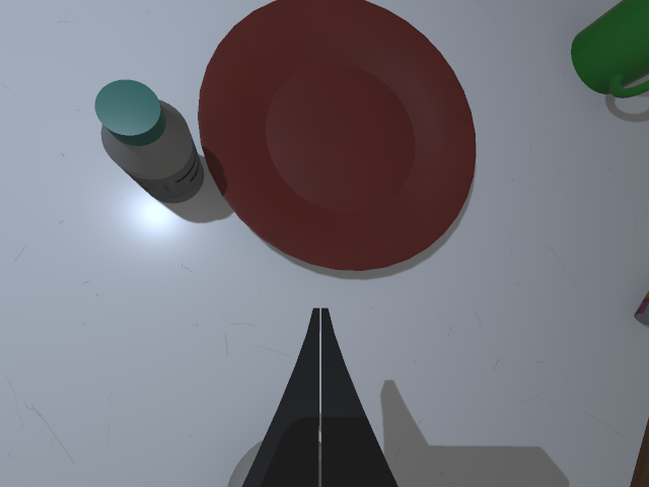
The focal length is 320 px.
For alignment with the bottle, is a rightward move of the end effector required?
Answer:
nope
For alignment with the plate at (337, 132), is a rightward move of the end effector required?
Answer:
yep
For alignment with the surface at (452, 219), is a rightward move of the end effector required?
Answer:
yep
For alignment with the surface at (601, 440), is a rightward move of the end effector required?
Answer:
yep
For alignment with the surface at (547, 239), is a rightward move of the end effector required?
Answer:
yep
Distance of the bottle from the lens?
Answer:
I'd estimate 17.5 centimeters.
